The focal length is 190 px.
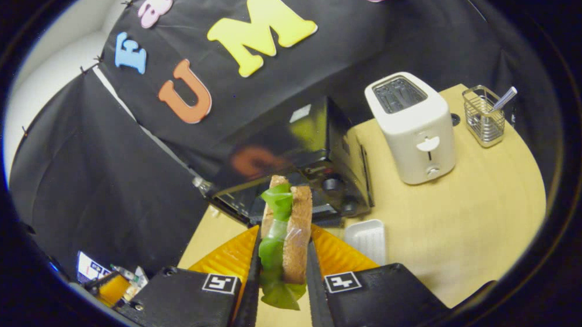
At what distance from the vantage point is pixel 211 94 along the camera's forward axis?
73.3 centimetres

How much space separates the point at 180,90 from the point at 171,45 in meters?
0.279

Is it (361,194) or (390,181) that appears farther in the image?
(390,181)

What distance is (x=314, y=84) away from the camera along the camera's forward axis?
61.2cm

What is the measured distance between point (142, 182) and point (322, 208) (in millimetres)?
981

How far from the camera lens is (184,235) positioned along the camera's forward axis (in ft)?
2.971

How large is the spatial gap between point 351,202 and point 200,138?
35.94 inches

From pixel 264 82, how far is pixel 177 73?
453mm

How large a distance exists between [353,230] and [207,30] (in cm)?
89.2

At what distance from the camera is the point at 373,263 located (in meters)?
0.081

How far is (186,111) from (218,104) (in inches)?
8.87

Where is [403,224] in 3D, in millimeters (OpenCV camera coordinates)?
(219, 135, 294)

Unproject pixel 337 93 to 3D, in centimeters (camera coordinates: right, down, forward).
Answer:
(17.2, -28.5, 61.8)

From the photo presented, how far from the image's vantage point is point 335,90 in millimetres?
611

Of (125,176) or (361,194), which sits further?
(125,176)

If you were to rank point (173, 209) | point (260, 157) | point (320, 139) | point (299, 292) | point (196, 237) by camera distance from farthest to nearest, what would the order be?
point (173, 209) → point (196, 237) → point (260, 157) → point (320, 139) → point (299, 292)

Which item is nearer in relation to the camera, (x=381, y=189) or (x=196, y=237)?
(x=381, y=189)

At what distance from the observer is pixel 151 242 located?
2.803ft

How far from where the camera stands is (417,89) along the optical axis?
27.8 centimetres

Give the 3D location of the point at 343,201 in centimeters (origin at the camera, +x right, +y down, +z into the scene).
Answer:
(9.5, 7.8, 32.0)

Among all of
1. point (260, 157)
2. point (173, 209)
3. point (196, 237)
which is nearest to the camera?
point (260, 157)

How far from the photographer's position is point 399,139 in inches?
10.54

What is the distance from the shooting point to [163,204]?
848 mm
